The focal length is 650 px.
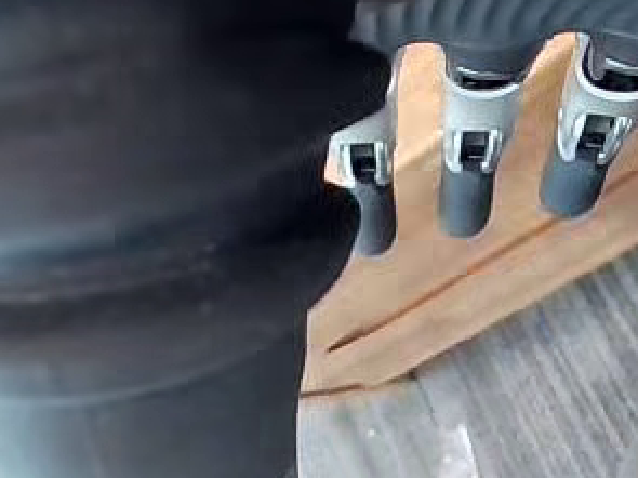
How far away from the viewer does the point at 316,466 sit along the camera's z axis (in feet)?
2.477

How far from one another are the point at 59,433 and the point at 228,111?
0.033m

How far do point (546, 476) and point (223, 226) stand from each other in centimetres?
65.9

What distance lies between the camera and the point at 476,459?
661 millimetres

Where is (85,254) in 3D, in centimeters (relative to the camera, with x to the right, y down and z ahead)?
(-1.9, 0.1, 5.5)

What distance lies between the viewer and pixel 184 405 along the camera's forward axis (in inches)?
2.41

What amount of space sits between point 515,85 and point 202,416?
106mm

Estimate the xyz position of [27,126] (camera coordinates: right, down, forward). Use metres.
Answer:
(-0.021, -0.008, 0.050)

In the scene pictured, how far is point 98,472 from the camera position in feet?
0.203

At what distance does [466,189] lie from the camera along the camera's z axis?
16.9 cm

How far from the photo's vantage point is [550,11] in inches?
3.33

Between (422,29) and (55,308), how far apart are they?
0.060 meters

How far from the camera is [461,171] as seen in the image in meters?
0.164

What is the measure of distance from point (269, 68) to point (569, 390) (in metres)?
0.639

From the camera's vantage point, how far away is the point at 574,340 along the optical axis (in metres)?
0.618

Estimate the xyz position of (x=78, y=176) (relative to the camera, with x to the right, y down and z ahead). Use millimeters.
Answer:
(-18, -5, 51)

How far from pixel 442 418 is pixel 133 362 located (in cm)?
66.9

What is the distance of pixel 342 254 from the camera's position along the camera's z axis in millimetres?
68
